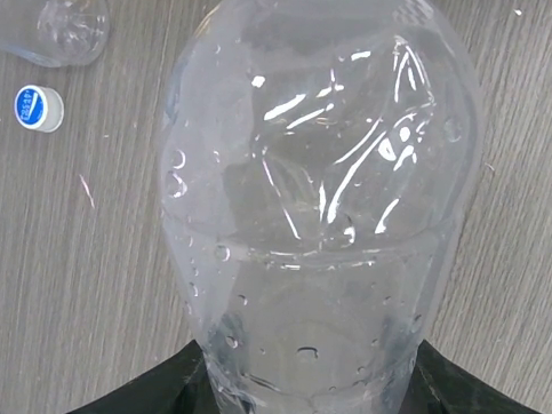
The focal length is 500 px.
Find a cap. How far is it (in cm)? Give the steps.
Location: (40, 108)
Edges: (15, 104), (63, 112)
Size in pixels = sqrt((63 - 15)^2 + (112 - 104)^2) = 49 px
Actual size: about 3.2 cm
Distance from the camera = focal length * actual size / size in pixels = 500 * 3.2 / 49 = 32.7 cm
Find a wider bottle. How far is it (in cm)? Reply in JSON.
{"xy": [40, 22], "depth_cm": 27.7}
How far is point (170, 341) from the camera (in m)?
0.342
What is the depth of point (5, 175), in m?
0.370
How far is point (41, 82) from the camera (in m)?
0.349
